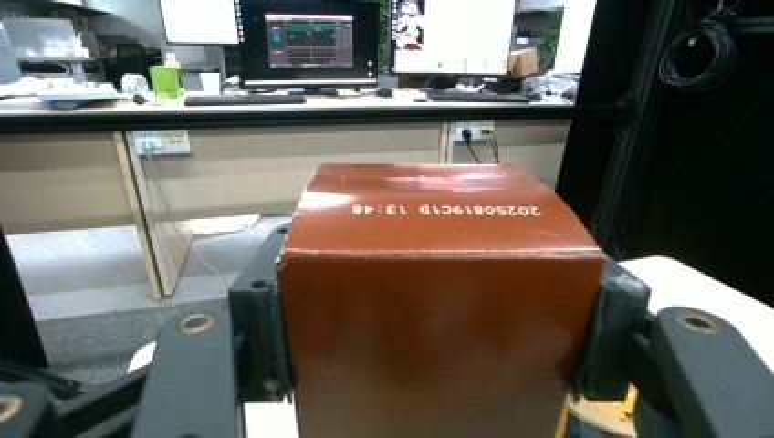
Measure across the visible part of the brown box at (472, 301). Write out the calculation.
Actual size: about 5.7 cm
Endpoints: (282, 301), (592, 301)
Apparent size = 592 - 282 = 310 px
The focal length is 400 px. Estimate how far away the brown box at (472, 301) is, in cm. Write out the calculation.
Distance = focal length * actual size / apparent size = 400 * 5.7 / 310 = 7.4 cm
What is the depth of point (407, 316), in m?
0.072
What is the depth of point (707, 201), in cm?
115.8
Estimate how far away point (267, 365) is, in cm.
7.6
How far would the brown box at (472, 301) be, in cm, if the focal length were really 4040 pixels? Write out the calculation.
Distance = focal length * actual size / apparent size = 4040 * 5.7 / 310 = 74.3 cm
